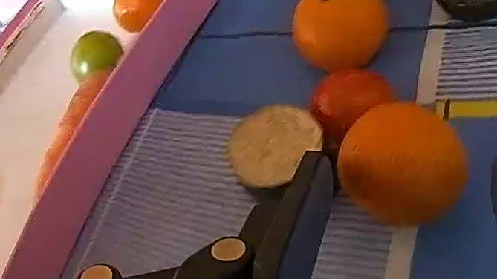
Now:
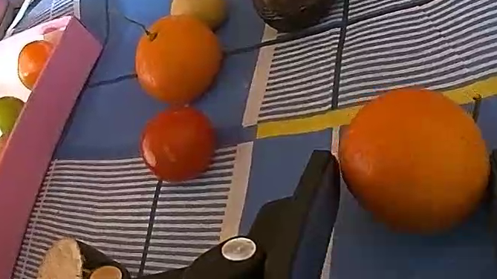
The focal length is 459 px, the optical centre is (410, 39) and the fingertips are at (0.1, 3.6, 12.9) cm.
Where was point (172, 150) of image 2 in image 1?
[356, 111]
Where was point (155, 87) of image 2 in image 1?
[317, 47]
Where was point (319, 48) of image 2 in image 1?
[496, 39]
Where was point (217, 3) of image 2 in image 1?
out of view
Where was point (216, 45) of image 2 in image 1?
[385, 18]
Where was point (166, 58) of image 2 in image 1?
[341, 20]
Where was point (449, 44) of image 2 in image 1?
out of view
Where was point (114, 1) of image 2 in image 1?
out of view
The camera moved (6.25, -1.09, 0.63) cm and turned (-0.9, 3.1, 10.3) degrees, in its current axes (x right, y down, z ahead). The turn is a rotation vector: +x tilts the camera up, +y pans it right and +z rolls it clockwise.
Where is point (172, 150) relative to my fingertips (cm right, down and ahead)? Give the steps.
Same point in image 1: (356, 111)
Lens distortion: too large to triangulate
Depth by eye ≈ 14.7 cm
Right of the camera ≈ -8.6 cm
Down from the camera ≈ 4.0 cm
Offset = (right, down, depth) − fingertips = (-8.6, 4.0, 14.7) − (0.1, 3.6, 12.9) = (-8.7, 0.4, 1.8) cm
Between the fingers? no
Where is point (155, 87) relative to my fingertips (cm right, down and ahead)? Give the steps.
Same point in image 1: (317, 47)
Lens distortion: too large to triangulate
Depth by eye ≈ 17.3 cm
Right of the camera ≈ -10.8 cm
Down from the camera ≈ 2.0 cm
Offset = (right, down, depth) − fingertips = (-10.8, 2.0, 17.3) − (0.1, 3.6, 12.9) = (-10.9, -1.6, 4.4) cm
Between the fingers? no
